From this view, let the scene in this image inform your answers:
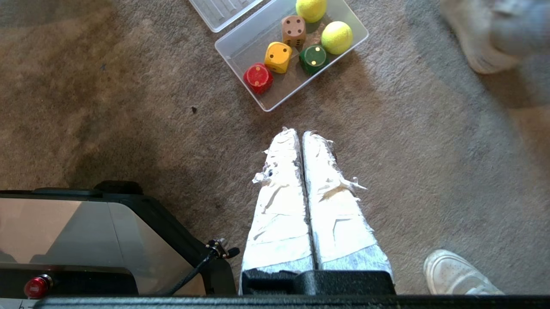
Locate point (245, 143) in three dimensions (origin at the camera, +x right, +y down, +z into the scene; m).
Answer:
(-0.070, -0.031, 0.633)

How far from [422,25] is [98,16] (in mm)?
753

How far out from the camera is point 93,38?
639mm

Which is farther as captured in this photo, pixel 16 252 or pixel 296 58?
pixel 296 58

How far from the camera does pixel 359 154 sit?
63.1cm

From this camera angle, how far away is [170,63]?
636 mm

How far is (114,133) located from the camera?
63.8cm

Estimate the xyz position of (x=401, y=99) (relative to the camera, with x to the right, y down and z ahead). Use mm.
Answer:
(288, -131, 629)

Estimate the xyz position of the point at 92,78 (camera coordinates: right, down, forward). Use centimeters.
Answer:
(-42.8, -18.3, 63.9)

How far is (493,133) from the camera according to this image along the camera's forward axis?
0.637 m

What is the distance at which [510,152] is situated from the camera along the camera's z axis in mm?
639

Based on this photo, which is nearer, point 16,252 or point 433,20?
point 16,252

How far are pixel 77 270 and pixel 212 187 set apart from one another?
29.4 cm

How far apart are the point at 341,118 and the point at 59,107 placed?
2.156ft

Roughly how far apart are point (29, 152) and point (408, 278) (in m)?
0.937

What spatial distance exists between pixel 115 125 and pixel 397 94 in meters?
0.656

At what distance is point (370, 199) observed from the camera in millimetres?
632

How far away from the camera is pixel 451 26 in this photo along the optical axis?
0.616m

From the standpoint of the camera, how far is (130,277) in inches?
15.25

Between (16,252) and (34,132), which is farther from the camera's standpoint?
(34,132)

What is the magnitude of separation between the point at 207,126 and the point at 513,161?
28.34 inches
